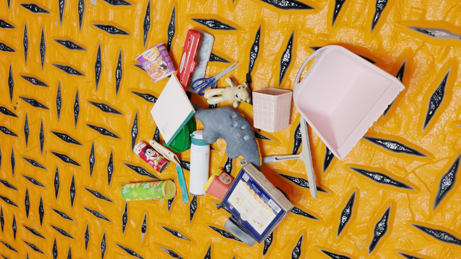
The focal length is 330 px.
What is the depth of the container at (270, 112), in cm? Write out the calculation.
Edges: (272, 87), (272, 132)
Actual span ≈ 13.0 cm
Span in the image = 132 - 87 = 45 px
Distance = focal length * actual span / span in the image = 330 * 13.0 / 45 = 95.3 cm
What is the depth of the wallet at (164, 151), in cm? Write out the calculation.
Edges: (149, 142), (180, 161)
Actual span ≈ 13.1 cm
Span in the image = sqrt((180 - 149)^2 + (161 - 142)^2) = 36 px
Distance = focal length * actual span / span in the image = 330 * 13.1 / 36 = 120.1 cm
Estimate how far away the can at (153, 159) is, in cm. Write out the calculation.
Edges: (136, 144), (165, 168)
Actual span ≈ 14.1 cm
Span in the image = sqrt((165 - 136)^2 + (168 - 144)^2) = 38 px
Distance = focal length * actual span / span in the image = 330 * 14.1 / 38 = 122.4 cm
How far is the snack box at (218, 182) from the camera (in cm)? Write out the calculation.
Edges: (220, 167), (205, 193)
Actual span ≈ 9.9 cm
Span in the image = sqrt((220 - 205)^2 + (193 - 167)^2) = 30 px
Distance = focal length * actual span / span in the image = 330 * 9.9 / 30 = 108.9 cm
